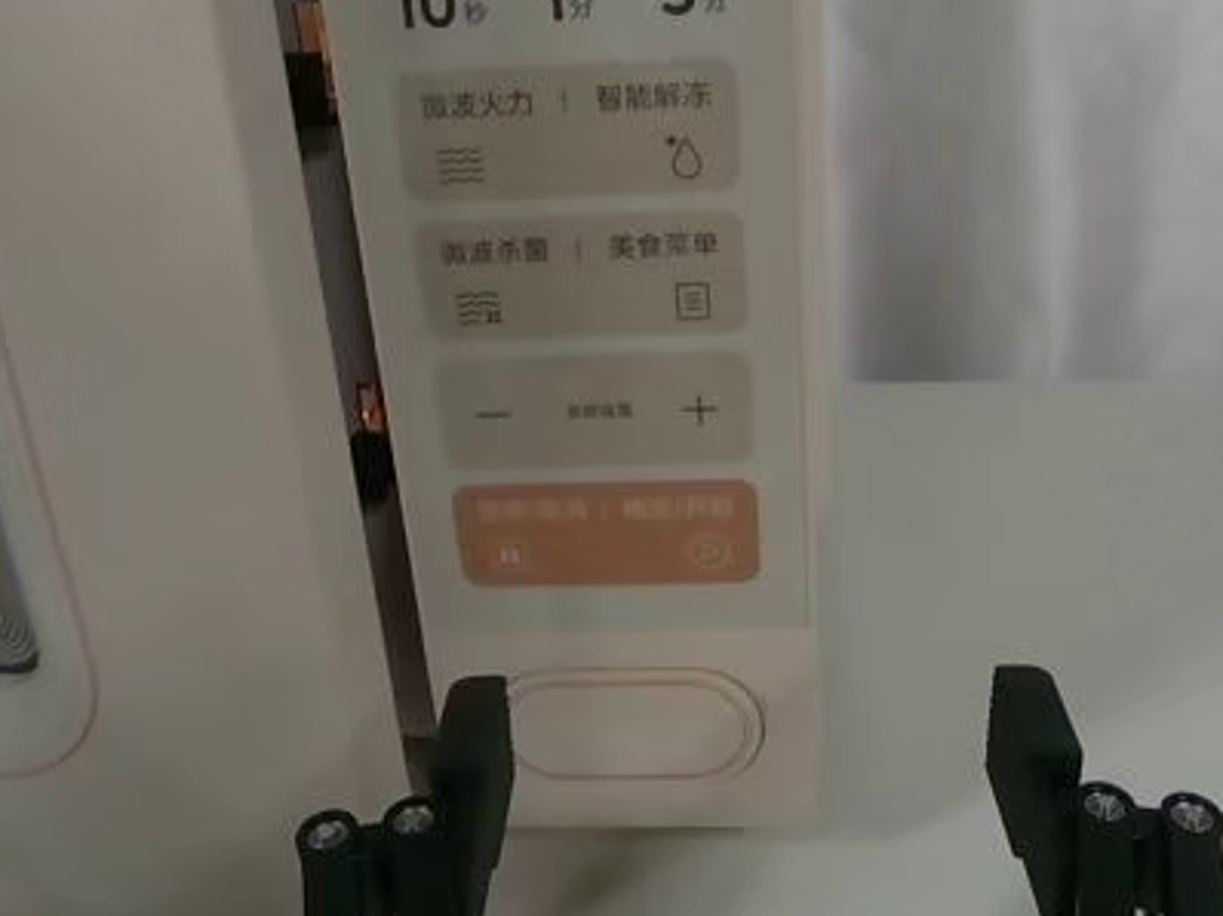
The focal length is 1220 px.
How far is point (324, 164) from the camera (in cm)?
21.1
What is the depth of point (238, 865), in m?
0.206
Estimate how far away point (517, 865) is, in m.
0.271
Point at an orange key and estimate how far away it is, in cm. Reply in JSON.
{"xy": [603, 533], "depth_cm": 23.5}
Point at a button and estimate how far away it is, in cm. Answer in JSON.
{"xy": [625, 730], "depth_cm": 25.2}
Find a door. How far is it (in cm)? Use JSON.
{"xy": [112, 179], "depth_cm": 16.2}
